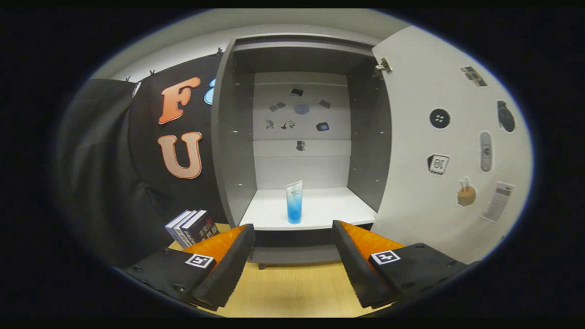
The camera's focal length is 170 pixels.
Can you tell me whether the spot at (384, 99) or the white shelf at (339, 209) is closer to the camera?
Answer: the spot at (384, 99)
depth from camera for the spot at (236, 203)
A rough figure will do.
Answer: approx. 37 centimeters
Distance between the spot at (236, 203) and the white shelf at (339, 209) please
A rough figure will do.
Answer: approx. 29 centimeters
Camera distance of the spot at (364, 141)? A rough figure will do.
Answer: approx. 48 centimeters
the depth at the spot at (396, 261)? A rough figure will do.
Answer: approx. 6 centimeters
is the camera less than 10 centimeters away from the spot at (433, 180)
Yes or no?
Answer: no
